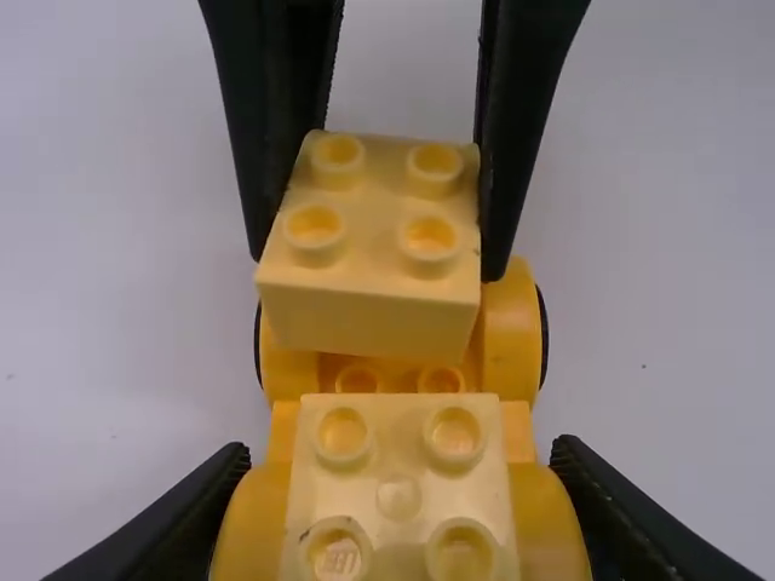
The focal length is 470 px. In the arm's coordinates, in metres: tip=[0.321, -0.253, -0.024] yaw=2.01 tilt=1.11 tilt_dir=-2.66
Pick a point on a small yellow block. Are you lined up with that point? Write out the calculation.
Small yellow block: pixel (400, 495)
Spot straight below the gripper: (400, 466)
Error right in the image ≈ 0.002 m
Error up in the image ≈ -0.012 m
Image right, in the arm's axes = (cos(yaw), sin(yaw)) = (cos(2.01), sin(2.01)) = (-0.425, 0.905)
Image up, in the arm's axes = (-sin(yaw), cos(yaw)) = (-0.905, -0.425)
Move = error right * image right + error up * image up = 0.002 * (-0.425, 0.905) + (-0.012) * (-0.905, -0.425) = (0.010, 0.007) m
Goal = tip + move = (0.321, -0.253) + (0.010, 0.007) = (0.331, -0.246) m
Length of the move = sqrt(0.010^2 + 0.007^2) = 0.012 m
Lined up (within 0.02 m)? 0.012 < 0.02, so yes
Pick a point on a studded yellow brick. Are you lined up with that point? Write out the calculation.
Studded yellow brick: pixel (367, 272)
Spot straight below the gripper: (400, 466)
Error right in the image ≈ -0.002 m
Error up in the image ≈ 0.017 m
Image right, in the arm's axes = (cos(yaw), sin(yaw)) = (cos(2.01), sin(2.01)) = (-0.425, 0.905)
Image up, in the arm's axes = (-sin(yaw), cos(yaw)) = (-0.905, -0.425)
Move = error right * image right + error up * image up = -0.002 * (-0.425, 0.905) + 0.017 * (-0.905, -0.425) = (-0.015, -0.009) m
Goal = tip + move = (0.321, -0.253) + (-0.015, -0.009) = (0.306, -0.262) m
Length of the move = sqrt((-0.015)^2 + (-0.009)^2) = 0.017 m
Lined up (within 0.02 m)? 0.017 < 0.02, so yes
